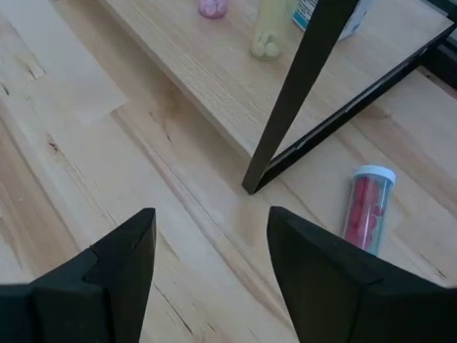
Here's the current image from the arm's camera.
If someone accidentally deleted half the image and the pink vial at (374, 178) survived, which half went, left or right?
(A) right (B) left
(B)
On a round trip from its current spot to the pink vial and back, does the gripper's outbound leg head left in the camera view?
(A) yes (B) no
(B)
